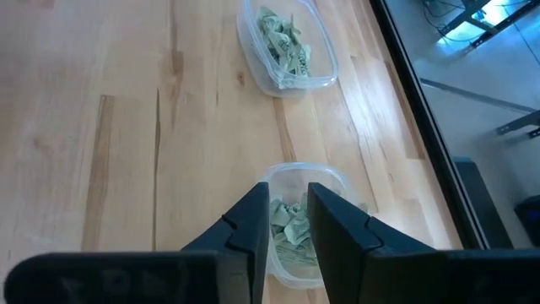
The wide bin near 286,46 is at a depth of 0.30 metres.
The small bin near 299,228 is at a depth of 0.20 metres.
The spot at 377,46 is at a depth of 0.45 metres.
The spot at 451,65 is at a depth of 2.64 metres.
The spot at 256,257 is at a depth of 0.07 metres.
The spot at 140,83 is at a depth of 0.24 metres.
